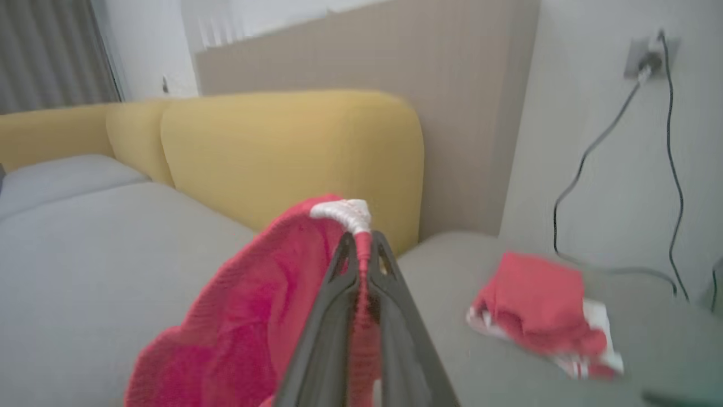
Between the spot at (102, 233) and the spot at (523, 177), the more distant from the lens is the spot at (523, 177).
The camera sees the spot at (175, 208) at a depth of 34 inches.
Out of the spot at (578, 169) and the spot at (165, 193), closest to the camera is the spot at (578, 169).
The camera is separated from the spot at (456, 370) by 13 inches.
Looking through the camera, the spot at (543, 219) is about 34 inches away.
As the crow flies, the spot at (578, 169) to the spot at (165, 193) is 54 inches.
